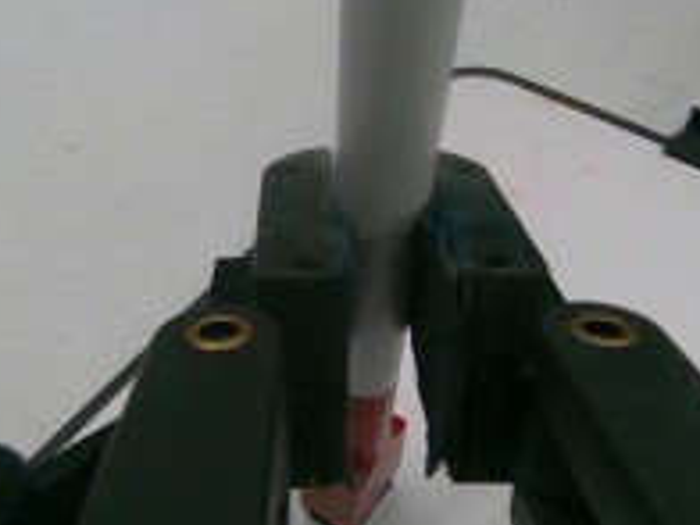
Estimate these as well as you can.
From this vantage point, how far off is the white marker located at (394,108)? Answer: 85 millimeters.
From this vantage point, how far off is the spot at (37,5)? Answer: 251 millimeters.
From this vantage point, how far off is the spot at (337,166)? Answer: 95 millimeters.
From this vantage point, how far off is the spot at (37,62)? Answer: 232 millimeters.
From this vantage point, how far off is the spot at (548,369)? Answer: 77 millimeters.
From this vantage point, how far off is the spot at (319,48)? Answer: 237 millimeters.
